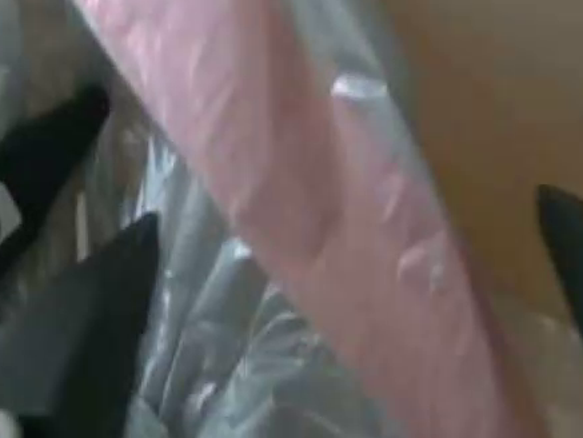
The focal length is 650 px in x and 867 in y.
Measured from the camera, the point at 19,191 is 16 cm away.
Seen from the camera, the point at 86,175 lies at a depth of 17 cm.
The estimated depth of the point at 46,229 from the camera is 17 cm.
Relative to the camera, the point at 44,99 sits at a depth of 16 cm.
